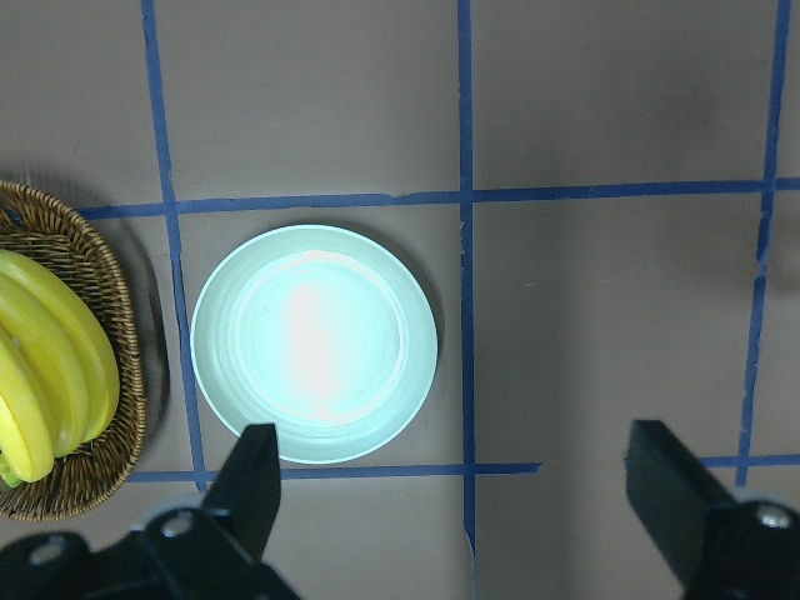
The plate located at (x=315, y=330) sits 0.335 m from the gripper's fingertips.
